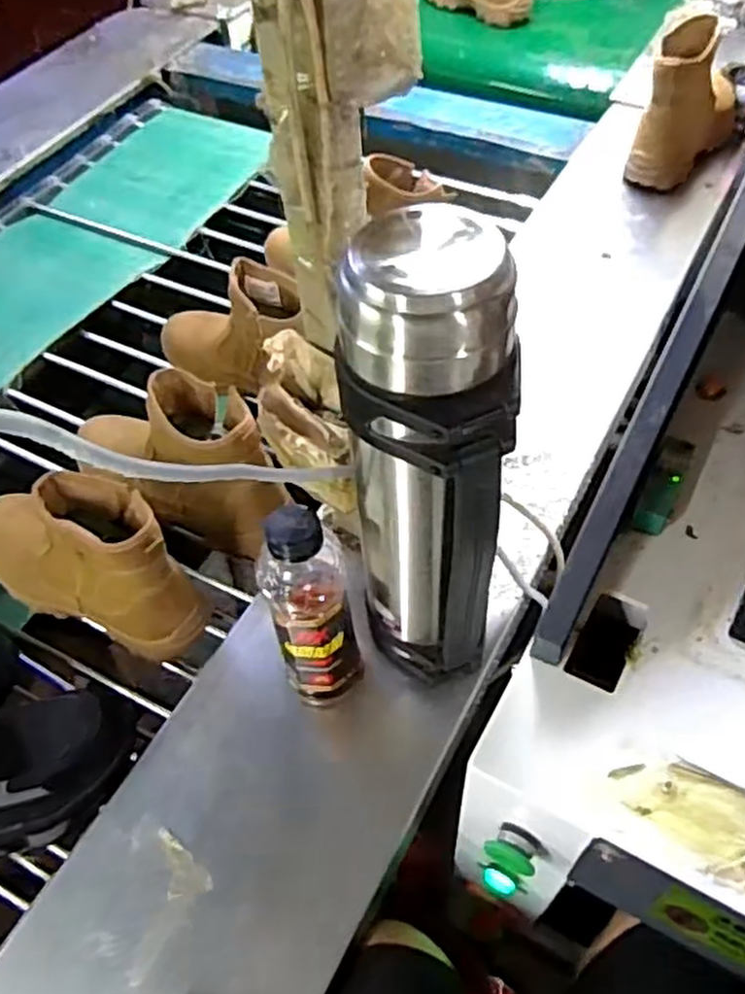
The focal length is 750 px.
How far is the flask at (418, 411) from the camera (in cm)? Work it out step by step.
Opposite edges: (427, 202), (427, 678)
Physical size ≈ 34.6 cm
Size in the image = 678 - 202 = 476 px
Distance from the camera = focal length * physical size / size in the image = 750 * 34.6 / 476 = 54.5 cm
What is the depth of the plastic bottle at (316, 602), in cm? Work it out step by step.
Opposite edges: (277, 508), (336, 699)
Physical size ≈ 16.2 cm
Size in the image = sqrt((336 - 277)^2 + (699 - 508)^2) = 200 px
Distance from the camera = focal length * physical size / size in the image = 750 * 16.2 / 200 = 60.8 cm
